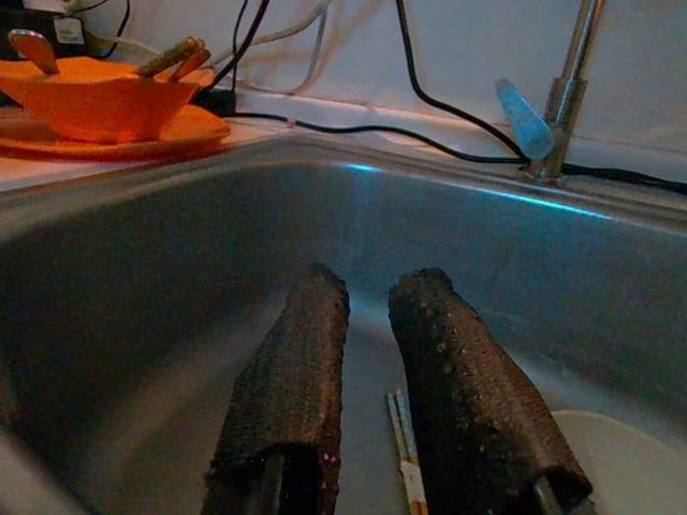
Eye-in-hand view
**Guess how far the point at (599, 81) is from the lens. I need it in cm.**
39.1 centimetres

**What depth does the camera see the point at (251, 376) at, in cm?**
6.7 centimetres

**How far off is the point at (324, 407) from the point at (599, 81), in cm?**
44.7 centimetres

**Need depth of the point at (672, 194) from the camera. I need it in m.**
0.370 metres

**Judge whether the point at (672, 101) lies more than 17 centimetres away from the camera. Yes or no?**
yes

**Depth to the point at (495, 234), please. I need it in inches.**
15.0 inches

